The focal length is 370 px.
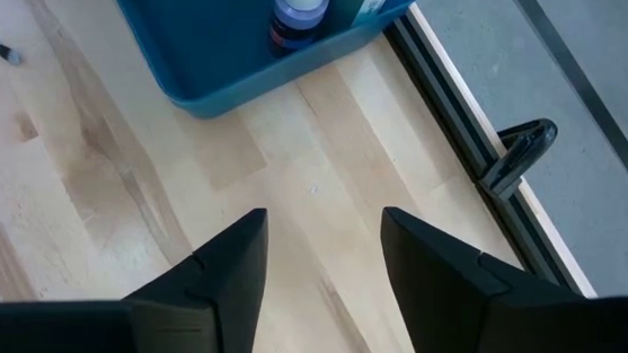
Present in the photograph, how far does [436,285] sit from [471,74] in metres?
1.369

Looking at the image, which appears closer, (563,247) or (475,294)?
(475,294)

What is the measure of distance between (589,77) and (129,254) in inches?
65.61

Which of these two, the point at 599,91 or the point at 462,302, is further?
the point at 599,91

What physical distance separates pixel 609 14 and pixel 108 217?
6.157 ft

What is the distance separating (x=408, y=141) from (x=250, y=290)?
0.783 ft

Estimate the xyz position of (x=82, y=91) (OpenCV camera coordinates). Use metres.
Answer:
(-0.168, -0.061, 0.256)

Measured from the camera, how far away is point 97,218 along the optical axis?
247 millimetres

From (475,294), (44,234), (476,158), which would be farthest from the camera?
(476,158)

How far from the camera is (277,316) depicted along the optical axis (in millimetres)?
262

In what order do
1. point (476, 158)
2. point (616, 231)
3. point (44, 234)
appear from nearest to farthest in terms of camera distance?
point (44, 234) < point (476, 158) < point (616, 231)

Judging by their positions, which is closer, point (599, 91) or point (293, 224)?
point (293, 224)

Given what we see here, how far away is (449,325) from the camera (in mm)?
72

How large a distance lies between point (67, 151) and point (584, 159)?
1.558 m

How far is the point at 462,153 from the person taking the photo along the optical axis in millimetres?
301

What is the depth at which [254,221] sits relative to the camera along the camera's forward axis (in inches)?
3.72

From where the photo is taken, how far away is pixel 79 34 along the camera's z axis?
261 mm

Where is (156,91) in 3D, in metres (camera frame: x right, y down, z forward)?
(-0.118, -0.063, 0.266)

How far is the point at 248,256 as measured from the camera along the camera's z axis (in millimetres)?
80

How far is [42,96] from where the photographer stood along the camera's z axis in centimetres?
25.0

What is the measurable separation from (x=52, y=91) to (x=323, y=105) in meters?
0.199

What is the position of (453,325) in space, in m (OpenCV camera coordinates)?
(0.026, 0.027, 0.070)

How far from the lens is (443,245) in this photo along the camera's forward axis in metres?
0.080
